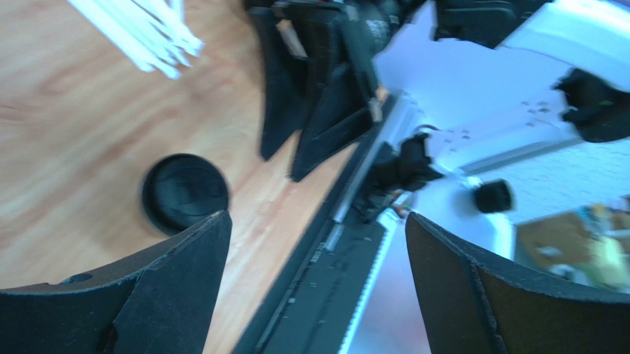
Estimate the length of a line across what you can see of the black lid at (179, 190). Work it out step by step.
True size ≈ 7.9 cm
Opposite edges: (143, 208), (219, 172)
Size in the image = √((219 − 143)² + (208 − 172)²) = 84 px
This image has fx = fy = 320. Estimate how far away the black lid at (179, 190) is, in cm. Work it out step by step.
Depth = focal length × true size ÷ size in the image = 320 × 7.9 ÷ 84 = 30.1 cm
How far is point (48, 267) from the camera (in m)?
0.309
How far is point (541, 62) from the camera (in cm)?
67.2
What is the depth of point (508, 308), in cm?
6.9
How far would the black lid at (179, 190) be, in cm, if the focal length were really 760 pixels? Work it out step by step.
Depth = focal length × true size ÷ size in the image = 760 × 7.9 ÷ 84 = 71.5 cm
